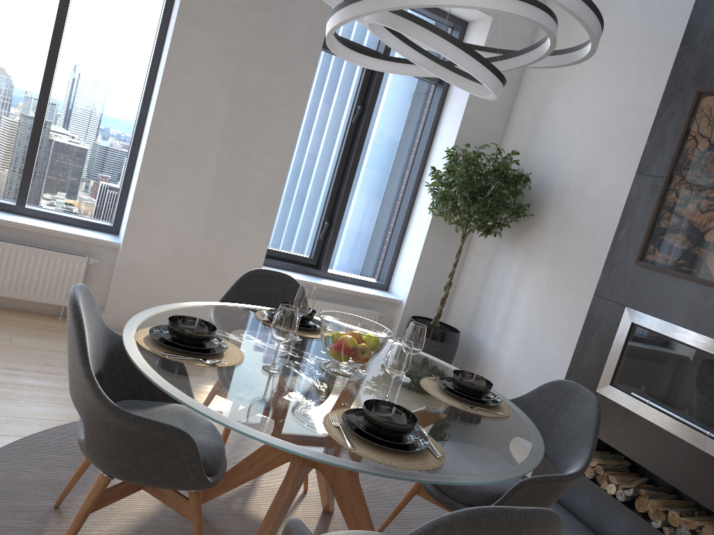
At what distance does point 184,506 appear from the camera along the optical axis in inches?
79.1

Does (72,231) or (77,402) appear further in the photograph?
(72,231)

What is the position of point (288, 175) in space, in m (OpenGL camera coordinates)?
(-0.56, 0.75, -5.02)

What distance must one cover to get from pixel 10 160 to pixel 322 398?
342 cm

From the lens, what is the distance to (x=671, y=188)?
3.31 metres

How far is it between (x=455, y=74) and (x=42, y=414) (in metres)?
2.39

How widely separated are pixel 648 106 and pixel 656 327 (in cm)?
156

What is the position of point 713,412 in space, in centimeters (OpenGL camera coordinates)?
(168, -68, -291)

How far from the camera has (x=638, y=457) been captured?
10.5 ft

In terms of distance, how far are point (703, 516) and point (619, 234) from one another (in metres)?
1.52

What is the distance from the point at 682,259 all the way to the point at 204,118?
3.06 metres

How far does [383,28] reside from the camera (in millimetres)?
2199

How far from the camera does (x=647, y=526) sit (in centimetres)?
307

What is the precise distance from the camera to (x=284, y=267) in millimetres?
5068

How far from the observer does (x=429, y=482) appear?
1.56 meters

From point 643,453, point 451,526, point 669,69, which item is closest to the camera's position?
point 451,526

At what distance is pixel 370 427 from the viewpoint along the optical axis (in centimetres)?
170

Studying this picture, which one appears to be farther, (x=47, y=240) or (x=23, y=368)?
(x=47, y=240)

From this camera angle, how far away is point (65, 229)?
4158mm

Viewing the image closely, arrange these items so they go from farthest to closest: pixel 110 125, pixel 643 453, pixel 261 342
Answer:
pixel 110 125, pixel 643 453, pixel 261 342

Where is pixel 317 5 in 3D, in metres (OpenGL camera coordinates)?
(-0.28, 1.84, -4.34)

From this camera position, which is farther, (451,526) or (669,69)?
(669,69)

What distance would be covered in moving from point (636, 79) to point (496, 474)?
3.33m
